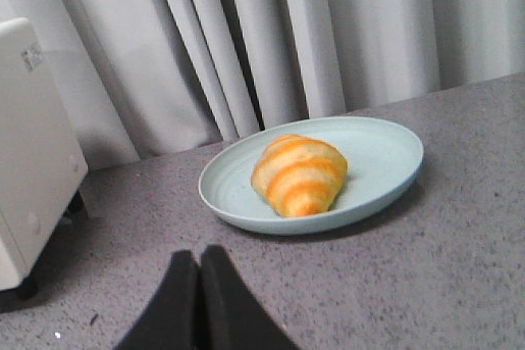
Prompt: Estimate the camera's range to the bread. Report lengths in metres. Round it. Tell me briefly.
Response: Somewhere near 0.41 m.

Prompt: Question for the scene: gripper goes 0.5 m ahead in its facing direction — is the pale teal plate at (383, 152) still beyond it? Return a boolean.
Response: False

Prompt: I need to center on the pale teal plate. Shift left or right? Tell me briefly.
Response: Confirmed: right.

